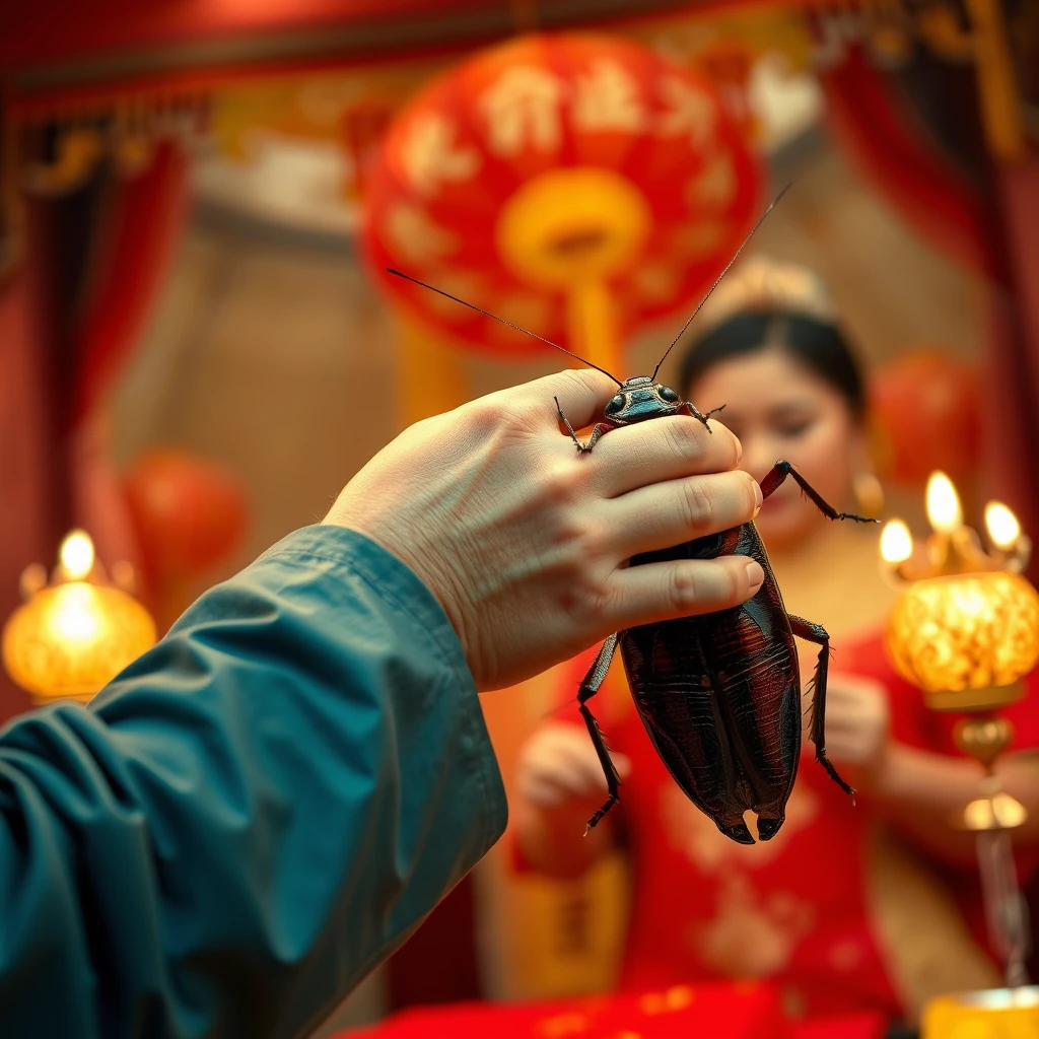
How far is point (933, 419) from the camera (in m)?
2.65
